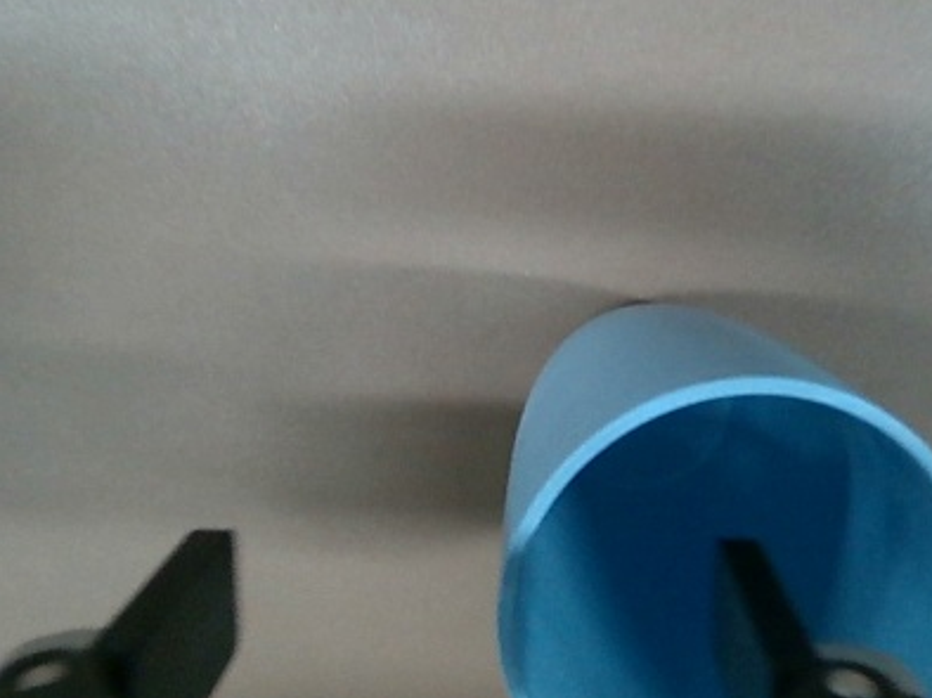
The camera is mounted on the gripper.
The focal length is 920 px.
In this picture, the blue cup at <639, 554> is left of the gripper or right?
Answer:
Pretty sure it's right.
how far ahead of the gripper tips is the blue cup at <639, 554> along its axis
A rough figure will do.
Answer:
That'd be 63 millimeters.
